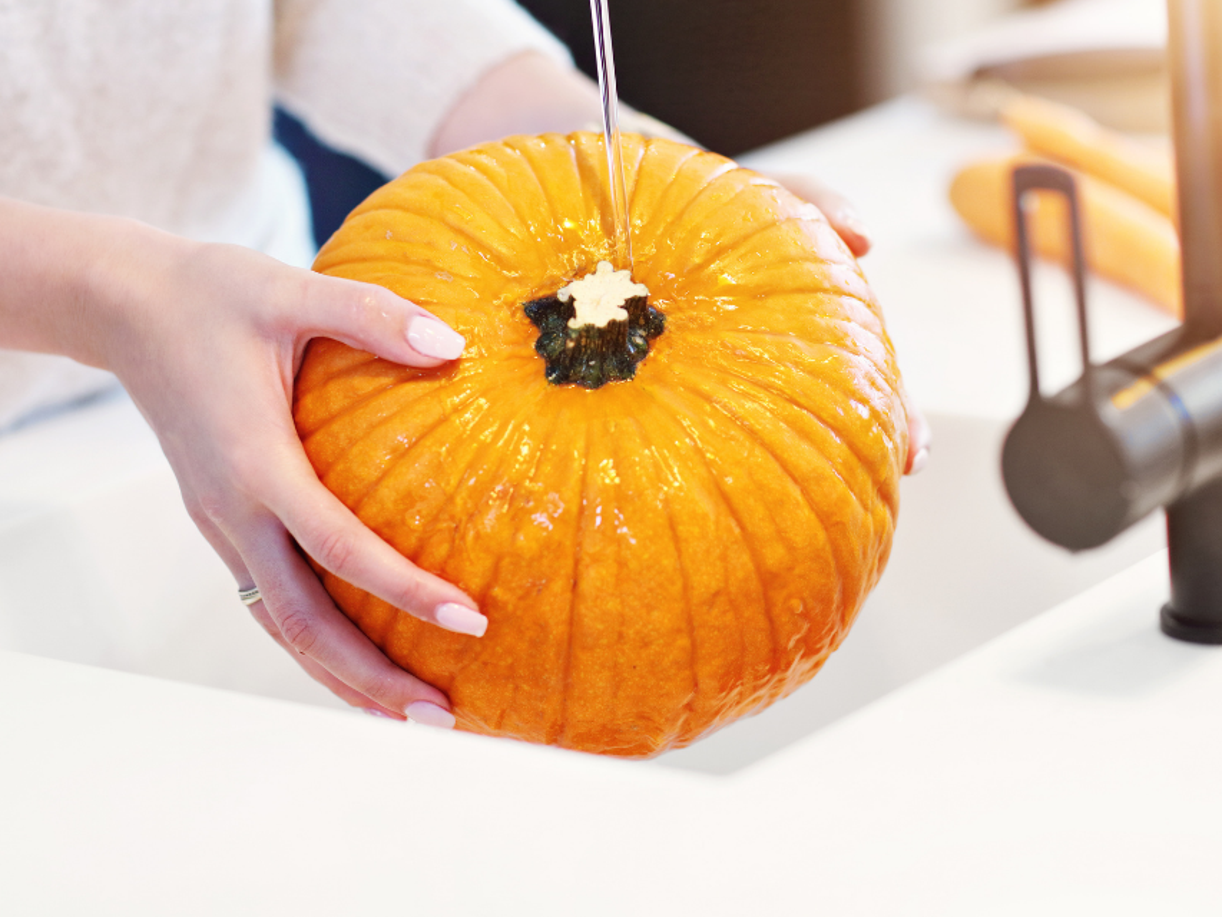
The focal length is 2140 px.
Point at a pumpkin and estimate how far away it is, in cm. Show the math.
Position in the image: (612, 439)
Opposite edges: (496, 146), (728, 718)
Size in pixels = √((728 − 496)² + (718 − 146)²) = 617 px
Actual size ≈ 19.7 cm
Distance = focal length × actual size / size in pixels = 2140 × 19.7 / 617 = 68.3 cm
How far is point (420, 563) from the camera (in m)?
0.670
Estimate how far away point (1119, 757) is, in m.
0.582
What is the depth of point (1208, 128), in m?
0.603
